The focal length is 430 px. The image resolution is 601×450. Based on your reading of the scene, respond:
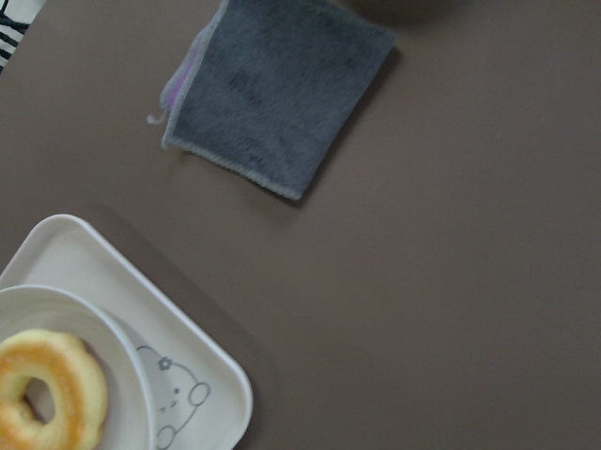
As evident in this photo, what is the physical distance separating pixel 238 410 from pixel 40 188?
232 mm

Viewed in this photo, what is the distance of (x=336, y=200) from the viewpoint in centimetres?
28.8

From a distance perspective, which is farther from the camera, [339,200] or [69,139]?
[69,139]

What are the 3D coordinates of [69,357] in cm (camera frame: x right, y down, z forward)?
(-16.1, 9.3, 30.0)

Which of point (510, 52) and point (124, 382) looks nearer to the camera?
point (510, 52)

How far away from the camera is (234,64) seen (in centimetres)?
30.0

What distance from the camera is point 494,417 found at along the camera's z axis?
259 millimetres

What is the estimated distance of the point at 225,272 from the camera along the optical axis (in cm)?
30.4

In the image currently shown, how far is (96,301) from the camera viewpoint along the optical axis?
0.33 m

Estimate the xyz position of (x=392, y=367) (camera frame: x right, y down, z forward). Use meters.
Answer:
(0.057, 0.091, 0.274)

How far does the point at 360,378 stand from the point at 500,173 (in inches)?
6.10

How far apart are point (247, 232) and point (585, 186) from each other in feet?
0.69

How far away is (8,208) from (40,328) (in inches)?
4.07

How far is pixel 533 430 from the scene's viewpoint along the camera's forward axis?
253 millimetres

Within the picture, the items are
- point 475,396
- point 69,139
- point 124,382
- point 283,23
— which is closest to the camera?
point 475,396

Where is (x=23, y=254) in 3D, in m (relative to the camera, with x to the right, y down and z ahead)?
(-0.216, 0.024, 0.336)

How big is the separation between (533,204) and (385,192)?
8.8 cm

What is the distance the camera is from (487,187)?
0.27 metres

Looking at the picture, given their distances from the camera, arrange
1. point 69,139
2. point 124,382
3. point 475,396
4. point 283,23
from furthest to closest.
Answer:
point 69,139, point 124,382, point 283,23, point 475,396

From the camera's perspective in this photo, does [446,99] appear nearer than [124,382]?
Yes

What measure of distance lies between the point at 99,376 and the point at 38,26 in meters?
0.29

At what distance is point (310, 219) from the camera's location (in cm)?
29.2

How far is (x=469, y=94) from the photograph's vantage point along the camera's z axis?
0.27m
